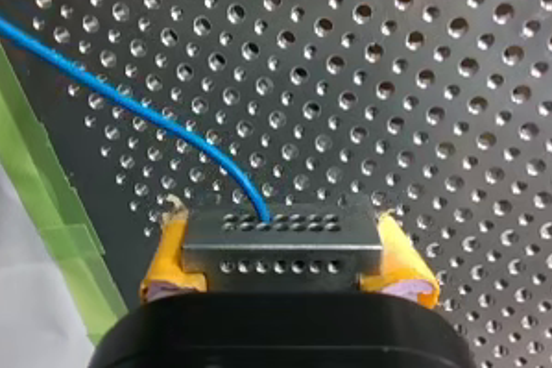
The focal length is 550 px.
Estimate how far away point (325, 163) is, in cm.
30.9
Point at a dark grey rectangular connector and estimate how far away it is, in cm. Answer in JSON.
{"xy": [309, 252], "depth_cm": 11.1}
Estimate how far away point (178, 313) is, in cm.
8.4
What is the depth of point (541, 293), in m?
0.32
